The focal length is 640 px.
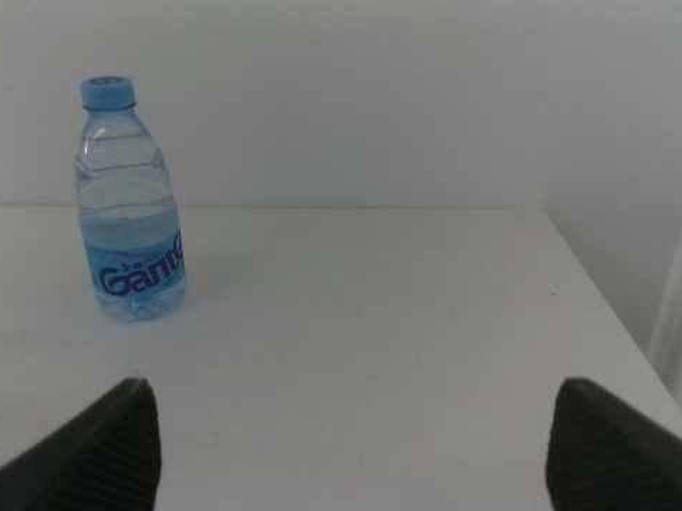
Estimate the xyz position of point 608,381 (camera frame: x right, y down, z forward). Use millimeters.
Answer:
(167, 79, 412)

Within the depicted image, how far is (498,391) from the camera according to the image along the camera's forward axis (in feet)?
1.314

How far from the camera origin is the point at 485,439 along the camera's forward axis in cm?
36.1

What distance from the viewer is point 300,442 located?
0.355 meters

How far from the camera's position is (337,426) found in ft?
1.202

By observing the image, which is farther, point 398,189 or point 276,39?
point 398,189

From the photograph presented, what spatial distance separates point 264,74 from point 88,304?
25.8cm

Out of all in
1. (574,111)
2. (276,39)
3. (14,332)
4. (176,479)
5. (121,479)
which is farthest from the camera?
(574,111)

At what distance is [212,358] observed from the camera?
1.376ft

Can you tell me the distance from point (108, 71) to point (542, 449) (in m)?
0.476

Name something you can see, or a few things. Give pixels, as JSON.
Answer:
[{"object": "small water bottle", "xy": [130, 213]}]

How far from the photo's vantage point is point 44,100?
58.9 cm

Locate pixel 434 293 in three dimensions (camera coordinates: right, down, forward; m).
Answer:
(0.073, 0.029, 0.506)

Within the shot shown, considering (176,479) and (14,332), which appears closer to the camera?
(176,479)

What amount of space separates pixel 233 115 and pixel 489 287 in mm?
282

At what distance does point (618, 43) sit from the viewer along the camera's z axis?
0.576 metres

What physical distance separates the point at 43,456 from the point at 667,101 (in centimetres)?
63.9

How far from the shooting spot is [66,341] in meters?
0.432
